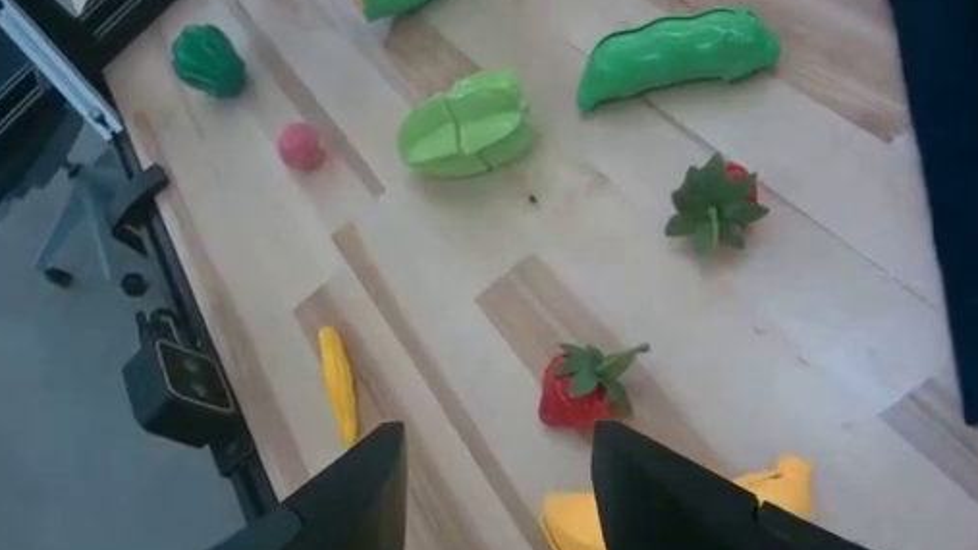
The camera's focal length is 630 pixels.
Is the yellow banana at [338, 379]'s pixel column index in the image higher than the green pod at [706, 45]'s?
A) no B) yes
A
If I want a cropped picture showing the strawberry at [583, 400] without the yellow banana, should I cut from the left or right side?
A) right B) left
B
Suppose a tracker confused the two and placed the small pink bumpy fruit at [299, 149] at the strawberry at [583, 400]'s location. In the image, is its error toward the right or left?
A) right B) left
A
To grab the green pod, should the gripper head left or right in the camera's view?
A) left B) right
B
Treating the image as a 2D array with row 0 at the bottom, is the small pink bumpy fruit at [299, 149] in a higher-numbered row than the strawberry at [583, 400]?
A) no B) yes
B
